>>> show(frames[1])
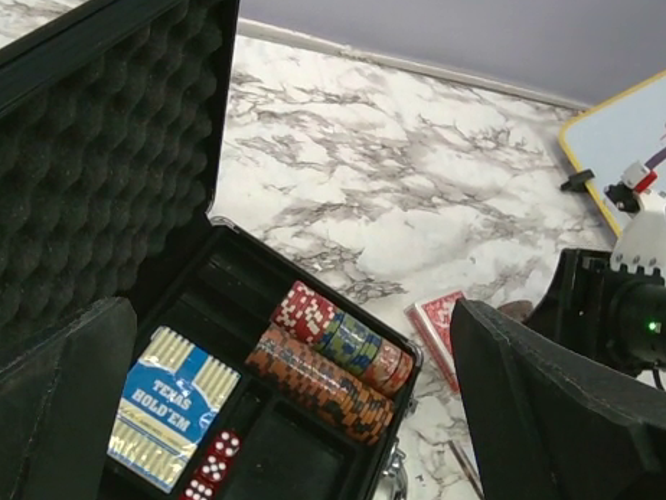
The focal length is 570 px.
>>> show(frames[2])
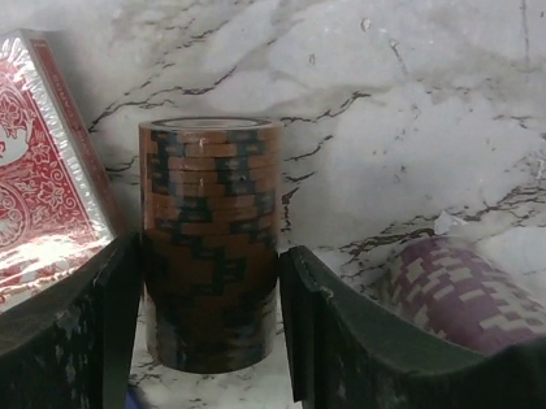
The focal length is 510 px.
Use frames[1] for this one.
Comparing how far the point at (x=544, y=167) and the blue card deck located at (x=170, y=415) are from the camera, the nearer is the blue card deck located at (x=170, y=415).
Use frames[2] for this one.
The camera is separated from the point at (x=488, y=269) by 14.9 cm.
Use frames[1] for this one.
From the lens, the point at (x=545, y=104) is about 85.4 cm away.
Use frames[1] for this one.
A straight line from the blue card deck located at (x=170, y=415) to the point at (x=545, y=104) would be 72.6 cm long.
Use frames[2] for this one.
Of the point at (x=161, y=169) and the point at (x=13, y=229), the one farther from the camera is the point at (x=13, y=229).
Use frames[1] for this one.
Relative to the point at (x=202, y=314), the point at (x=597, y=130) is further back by 33.1 cm.
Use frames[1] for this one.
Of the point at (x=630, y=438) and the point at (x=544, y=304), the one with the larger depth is the point at (x=544, y=304).
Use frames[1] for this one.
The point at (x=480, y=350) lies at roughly 12.4 cm from the camera.
